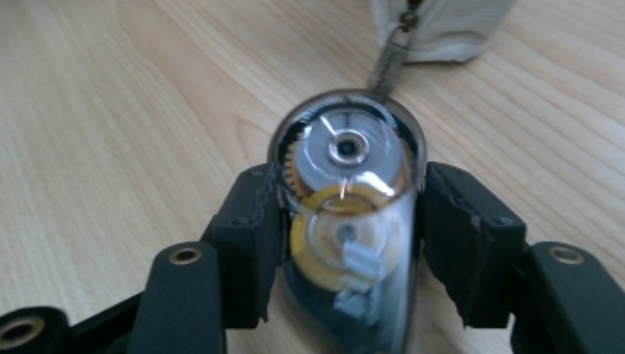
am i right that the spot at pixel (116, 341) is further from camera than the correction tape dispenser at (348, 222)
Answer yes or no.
no
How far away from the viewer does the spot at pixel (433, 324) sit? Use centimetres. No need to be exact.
roughly 10 centimetres
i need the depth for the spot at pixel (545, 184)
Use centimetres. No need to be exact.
roughly 12 centimetres
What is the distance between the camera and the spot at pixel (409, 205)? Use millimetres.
roughly 90 millimetres
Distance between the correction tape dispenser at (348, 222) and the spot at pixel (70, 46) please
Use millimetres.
roughly 178 millimetres
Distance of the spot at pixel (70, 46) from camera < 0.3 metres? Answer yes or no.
yes
